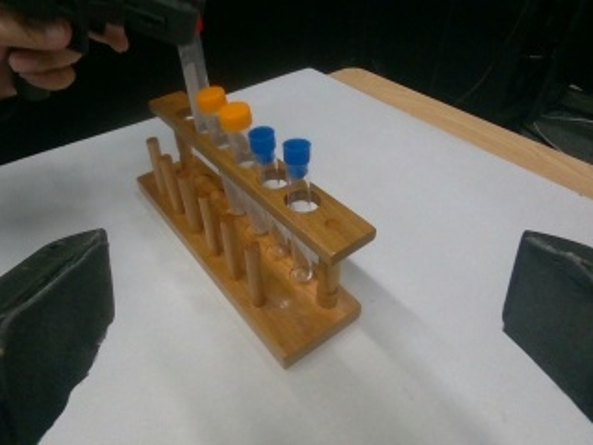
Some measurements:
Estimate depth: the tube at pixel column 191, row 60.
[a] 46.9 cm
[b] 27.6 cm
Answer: b
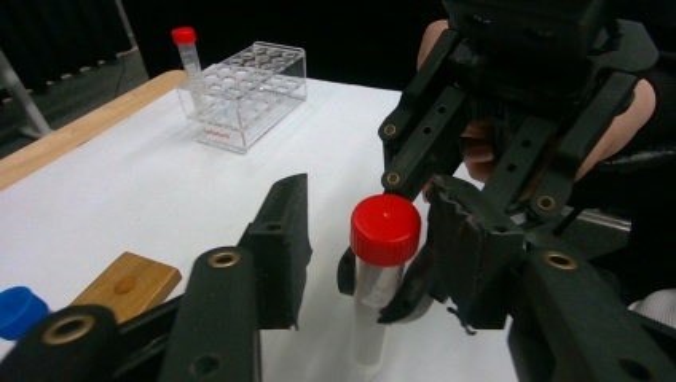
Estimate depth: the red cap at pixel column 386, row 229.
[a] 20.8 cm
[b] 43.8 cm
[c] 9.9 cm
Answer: c
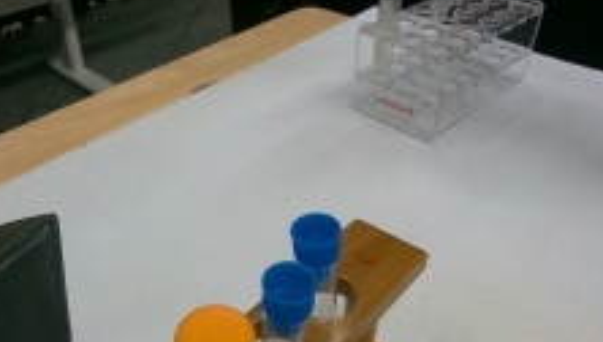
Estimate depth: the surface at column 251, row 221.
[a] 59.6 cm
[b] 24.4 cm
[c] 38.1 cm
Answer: c
